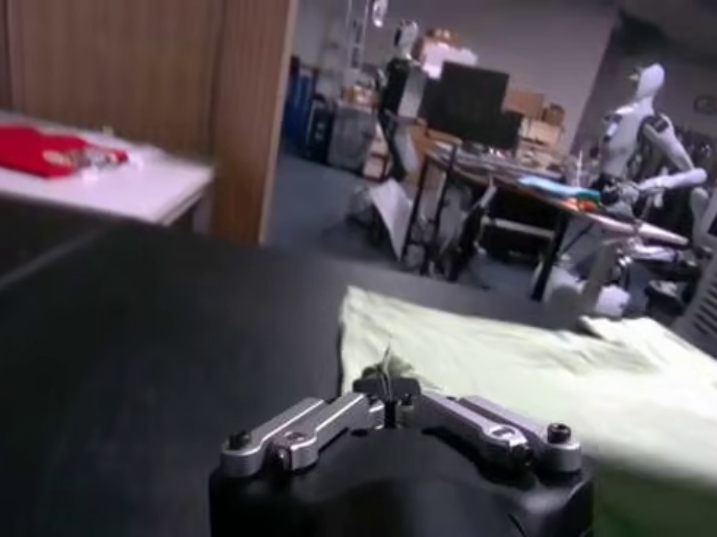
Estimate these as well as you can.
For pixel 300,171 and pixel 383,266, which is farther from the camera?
Pixel 300,171 is further away.
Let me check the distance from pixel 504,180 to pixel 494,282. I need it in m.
Estimated: 1.28 m.
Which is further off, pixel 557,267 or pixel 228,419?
Farther: pixel 557,267
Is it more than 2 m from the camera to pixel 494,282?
yes
